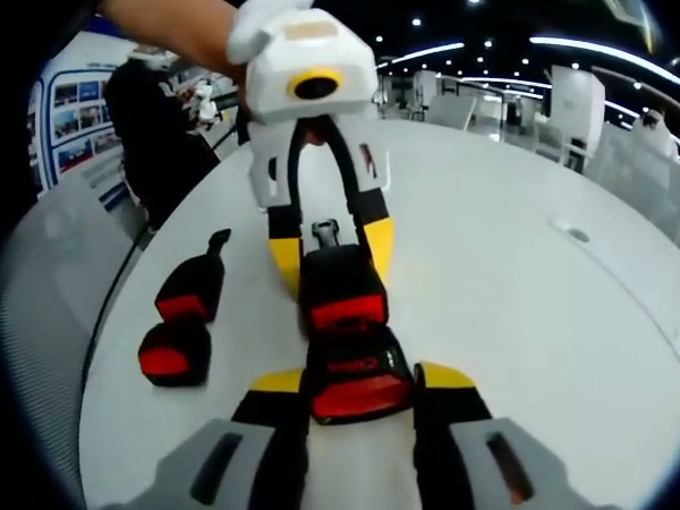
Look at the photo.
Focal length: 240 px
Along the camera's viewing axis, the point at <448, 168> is 433 mm out.
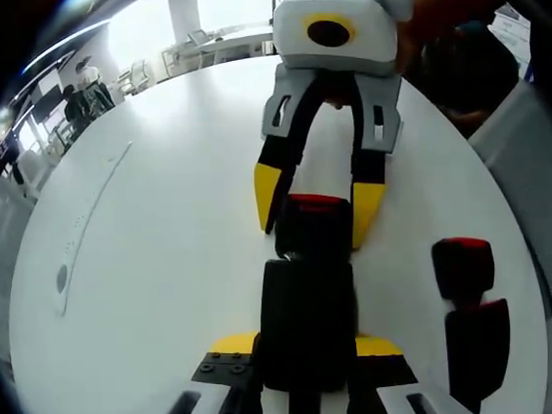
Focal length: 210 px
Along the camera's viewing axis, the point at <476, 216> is 146 mm out.
